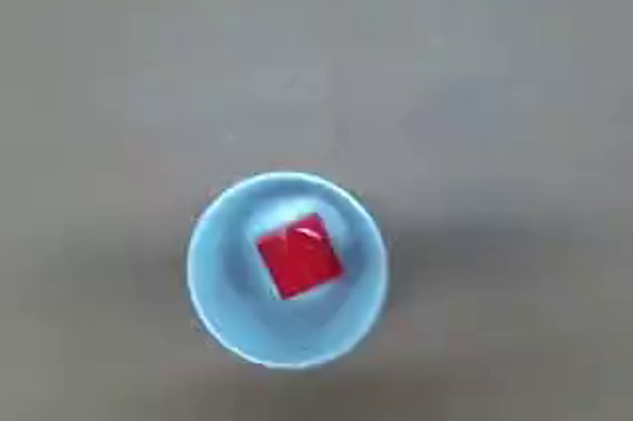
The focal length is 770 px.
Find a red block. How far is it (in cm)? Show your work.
Position in the image: (300, 259)
Opposite edges: (286, 225), (314, 291)
Size in pixels = √((314 - 286)² + (291 - 225)²) = 72 px
Physical size ≈ 3.1 cm
Depth = focal length · physical size / size in pixels = 770 · 3.1 / 72 = 33.2 cm
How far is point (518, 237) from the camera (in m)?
0.377
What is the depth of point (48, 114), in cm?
37.1
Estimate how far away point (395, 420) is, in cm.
39.1
